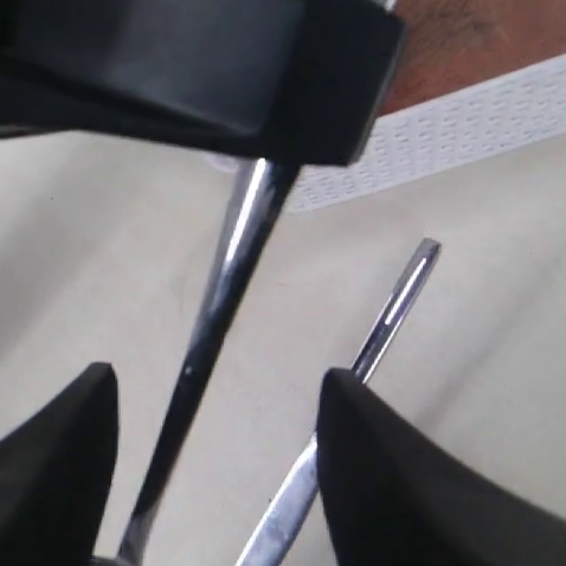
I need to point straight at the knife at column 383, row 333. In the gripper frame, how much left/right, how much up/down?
Right: 9.1 centimeters, down: 6.4 centimeters.
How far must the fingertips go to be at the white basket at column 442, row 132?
Approx. 19.8 centimeters.
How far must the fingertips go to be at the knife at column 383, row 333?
Approx. 19.7 centimeters.
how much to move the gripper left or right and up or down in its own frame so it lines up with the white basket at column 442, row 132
Right: 10.6 centimeters, up: 3.6 centimeters.
